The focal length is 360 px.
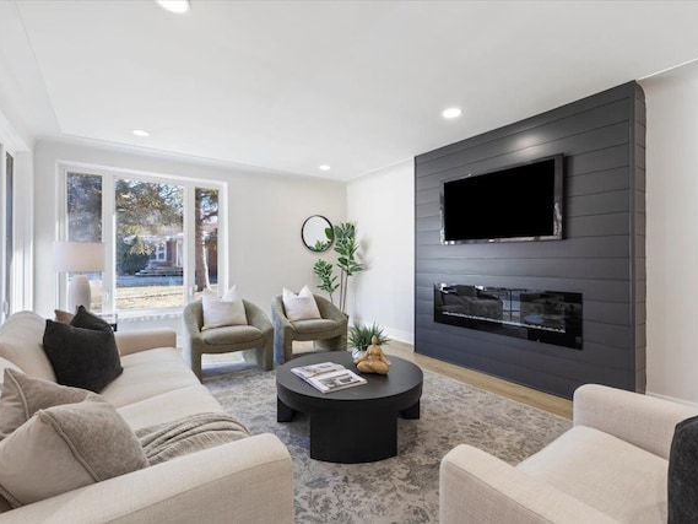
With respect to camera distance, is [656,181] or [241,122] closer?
[656,181]

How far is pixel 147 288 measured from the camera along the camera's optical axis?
14.9 feet

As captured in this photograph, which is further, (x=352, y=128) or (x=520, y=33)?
(x=352, y=128)

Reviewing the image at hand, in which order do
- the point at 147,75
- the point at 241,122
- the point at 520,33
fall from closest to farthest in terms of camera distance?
1. the point at 520,33
2. the point at 147,75
3. the point at 241,122

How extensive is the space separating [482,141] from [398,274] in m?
2.09

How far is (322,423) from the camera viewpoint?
2.05 m

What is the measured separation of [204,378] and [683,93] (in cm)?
455

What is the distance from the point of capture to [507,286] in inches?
134

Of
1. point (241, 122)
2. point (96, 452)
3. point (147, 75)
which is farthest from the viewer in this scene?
point (241, 122)

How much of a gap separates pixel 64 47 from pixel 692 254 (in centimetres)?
441

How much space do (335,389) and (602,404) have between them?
4.30 ft

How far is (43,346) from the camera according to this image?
188 cm

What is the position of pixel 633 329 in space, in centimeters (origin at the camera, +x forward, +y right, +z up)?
(262, 209, -50)

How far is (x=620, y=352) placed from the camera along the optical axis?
2.68 m

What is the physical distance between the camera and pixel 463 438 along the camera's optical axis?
2.28 metres

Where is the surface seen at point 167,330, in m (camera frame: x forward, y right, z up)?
(2.93, -1.49, -0.56)

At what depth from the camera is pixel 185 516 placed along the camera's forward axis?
2.82ft

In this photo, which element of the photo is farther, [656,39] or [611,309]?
[611,309]

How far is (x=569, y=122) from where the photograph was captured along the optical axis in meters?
2.97

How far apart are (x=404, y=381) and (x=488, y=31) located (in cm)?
214

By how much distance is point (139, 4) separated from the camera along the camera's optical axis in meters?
1.84

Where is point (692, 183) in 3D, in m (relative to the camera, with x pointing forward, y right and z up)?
(2.55, 2.45, 0.56)

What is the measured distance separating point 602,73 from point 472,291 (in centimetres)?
210
